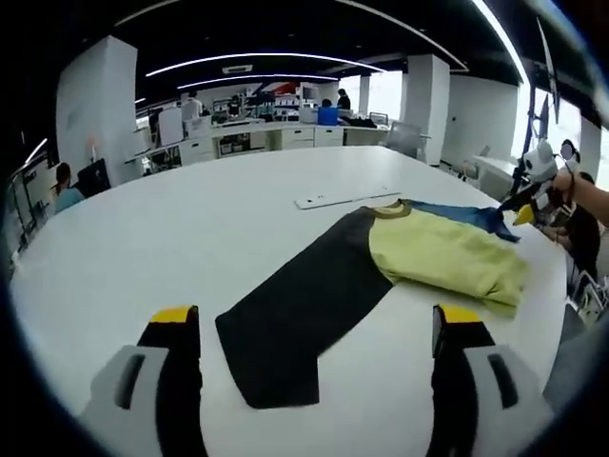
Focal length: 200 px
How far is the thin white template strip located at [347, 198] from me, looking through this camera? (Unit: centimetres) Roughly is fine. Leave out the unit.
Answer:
47
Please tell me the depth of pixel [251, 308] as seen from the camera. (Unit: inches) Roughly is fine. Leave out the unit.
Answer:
9
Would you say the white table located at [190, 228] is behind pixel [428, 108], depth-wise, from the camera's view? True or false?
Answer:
False.
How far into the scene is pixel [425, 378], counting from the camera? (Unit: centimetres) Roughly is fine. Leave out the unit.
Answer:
14
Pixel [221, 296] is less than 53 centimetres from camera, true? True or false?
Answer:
True.
